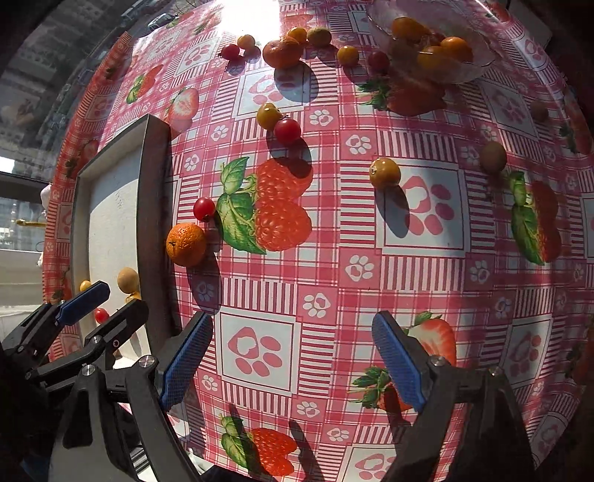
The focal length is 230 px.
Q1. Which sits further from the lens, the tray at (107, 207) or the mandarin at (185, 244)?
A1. the tray

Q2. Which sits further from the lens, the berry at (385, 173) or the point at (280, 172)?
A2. the point at (280, 172)

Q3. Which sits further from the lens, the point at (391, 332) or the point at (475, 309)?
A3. the point at (475, 309)

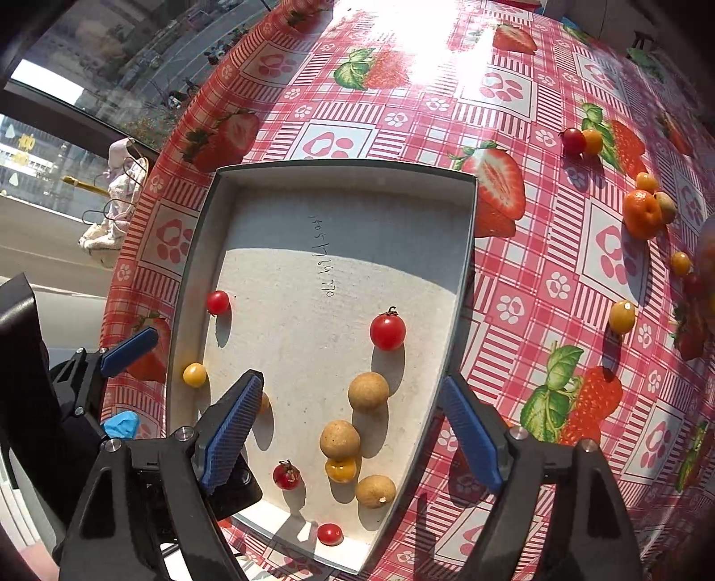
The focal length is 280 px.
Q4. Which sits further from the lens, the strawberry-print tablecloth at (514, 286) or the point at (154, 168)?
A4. the point at (154, 168)

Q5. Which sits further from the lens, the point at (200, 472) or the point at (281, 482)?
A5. the point at (281, 482)

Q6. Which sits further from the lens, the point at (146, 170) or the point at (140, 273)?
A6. the point at (146, 170)

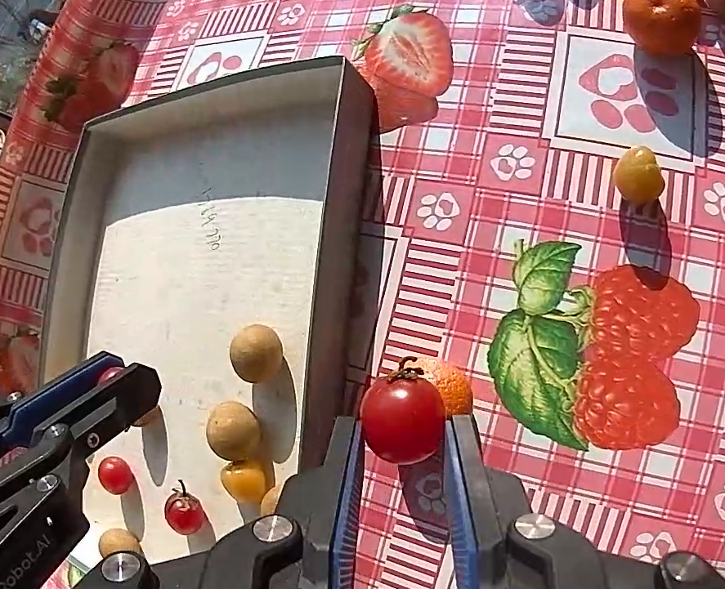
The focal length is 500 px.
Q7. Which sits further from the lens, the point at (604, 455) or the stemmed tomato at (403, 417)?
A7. the point at (604, 455)

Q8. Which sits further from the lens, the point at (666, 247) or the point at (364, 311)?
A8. the point at (364, 311)

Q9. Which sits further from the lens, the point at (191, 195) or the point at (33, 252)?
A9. the point at (33, 252)

